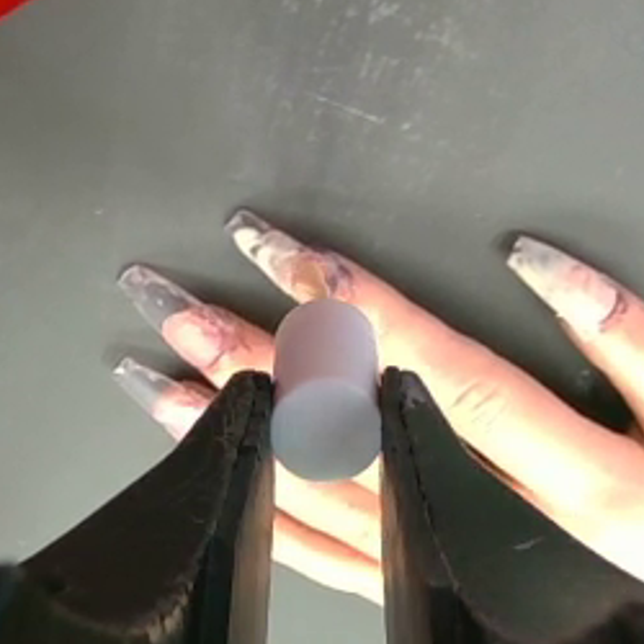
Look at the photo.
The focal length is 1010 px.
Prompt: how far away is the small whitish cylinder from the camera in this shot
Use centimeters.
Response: 13.3

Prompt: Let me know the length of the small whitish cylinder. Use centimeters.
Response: 2.7

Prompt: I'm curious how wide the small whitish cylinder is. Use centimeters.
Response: 1.3

